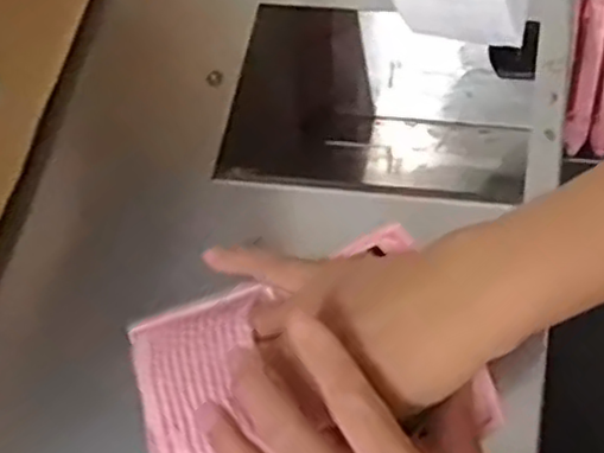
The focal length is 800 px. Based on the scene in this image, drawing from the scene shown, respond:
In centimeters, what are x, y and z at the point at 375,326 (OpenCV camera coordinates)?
(3.5, 4.4, 35.8)

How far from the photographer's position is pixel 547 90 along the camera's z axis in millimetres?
440

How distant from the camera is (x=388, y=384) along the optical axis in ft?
1.149

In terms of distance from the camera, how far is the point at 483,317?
13.17 inches

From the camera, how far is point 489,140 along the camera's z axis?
58.4 centimetres

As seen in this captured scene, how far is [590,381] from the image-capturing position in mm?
530

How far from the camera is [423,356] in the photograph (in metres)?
0.342

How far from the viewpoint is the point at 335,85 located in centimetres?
63.1

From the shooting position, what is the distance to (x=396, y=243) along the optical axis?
39.1 cm

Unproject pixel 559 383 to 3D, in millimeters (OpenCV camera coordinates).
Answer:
(176, 108, 531)

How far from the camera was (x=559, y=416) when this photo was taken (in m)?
0.526
